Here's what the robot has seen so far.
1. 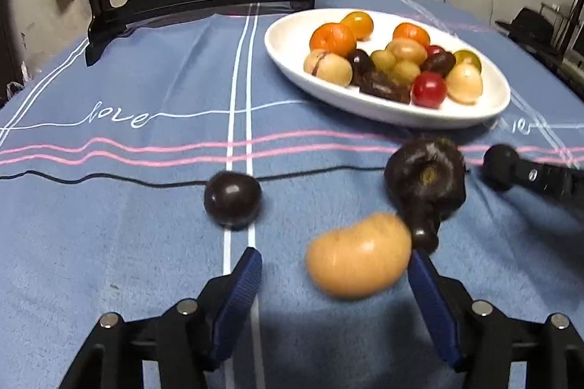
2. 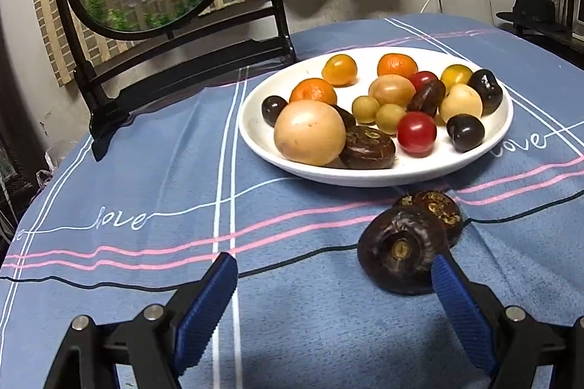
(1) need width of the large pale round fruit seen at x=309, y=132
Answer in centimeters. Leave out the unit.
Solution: 4.6
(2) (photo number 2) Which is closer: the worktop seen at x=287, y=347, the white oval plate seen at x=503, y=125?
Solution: worktop
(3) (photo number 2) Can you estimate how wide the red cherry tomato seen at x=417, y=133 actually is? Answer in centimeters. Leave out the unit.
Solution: 3.0
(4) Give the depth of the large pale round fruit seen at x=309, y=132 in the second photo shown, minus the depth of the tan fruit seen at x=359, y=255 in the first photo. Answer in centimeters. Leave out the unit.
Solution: 6.0
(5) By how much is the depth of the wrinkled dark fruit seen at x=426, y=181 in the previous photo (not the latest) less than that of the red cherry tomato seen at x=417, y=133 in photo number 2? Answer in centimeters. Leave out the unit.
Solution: 4.9
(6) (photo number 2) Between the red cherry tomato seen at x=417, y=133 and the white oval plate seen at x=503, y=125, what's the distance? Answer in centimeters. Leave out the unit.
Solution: 6.7
